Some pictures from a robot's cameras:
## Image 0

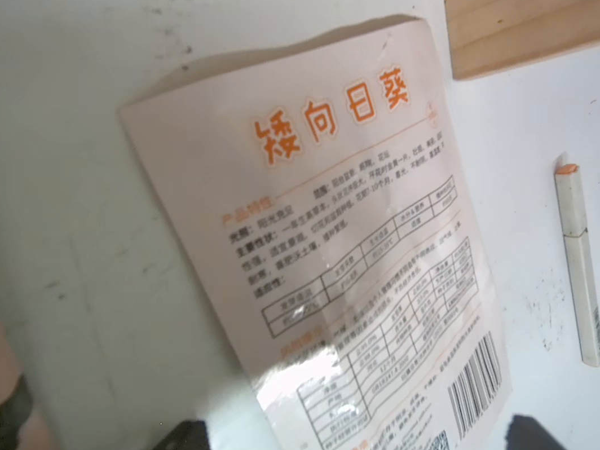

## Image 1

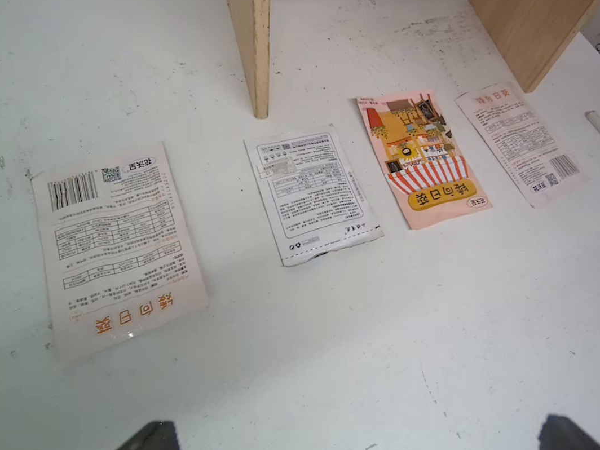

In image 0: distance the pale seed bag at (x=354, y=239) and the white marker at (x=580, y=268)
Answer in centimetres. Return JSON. {"answer_cm": 17.1}
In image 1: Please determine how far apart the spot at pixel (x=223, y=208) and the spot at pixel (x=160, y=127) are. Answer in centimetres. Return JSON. {"answer_cm": 11.2}
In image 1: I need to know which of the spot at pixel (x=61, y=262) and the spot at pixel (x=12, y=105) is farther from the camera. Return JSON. {"answer": "spot at pixel (x=12, y=105)"}
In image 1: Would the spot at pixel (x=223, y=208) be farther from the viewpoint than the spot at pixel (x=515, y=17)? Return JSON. {"answer": false}
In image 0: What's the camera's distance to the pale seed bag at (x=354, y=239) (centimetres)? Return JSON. {"answer_cm": 12.7}
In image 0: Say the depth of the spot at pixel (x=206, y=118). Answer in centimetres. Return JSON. {"answer_cm": 10.2}
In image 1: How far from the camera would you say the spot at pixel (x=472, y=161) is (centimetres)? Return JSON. {"answer_cm": 44.3}
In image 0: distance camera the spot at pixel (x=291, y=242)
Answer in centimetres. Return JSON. {"answer_cm": 11.5}
